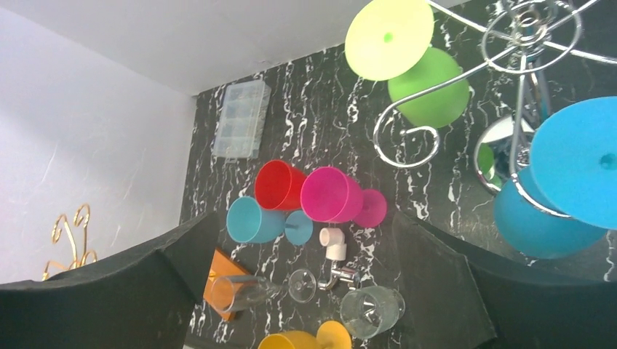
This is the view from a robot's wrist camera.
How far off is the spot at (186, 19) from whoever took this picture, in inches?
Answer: roughly 27.6 inches
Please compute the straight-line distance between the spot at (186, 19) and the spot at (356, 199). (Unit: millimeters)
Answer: roughly 564 millimeters
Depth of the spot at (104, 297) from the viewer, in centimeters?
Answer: roughly 6.7 centimeters
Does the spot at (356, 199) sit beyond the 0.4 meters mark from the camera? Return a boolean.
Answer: true
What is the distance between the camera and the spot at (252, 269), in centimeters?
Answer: roughly 73.6 centimeters
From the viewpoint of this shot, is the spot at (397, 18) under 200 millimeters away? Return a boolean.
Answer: false
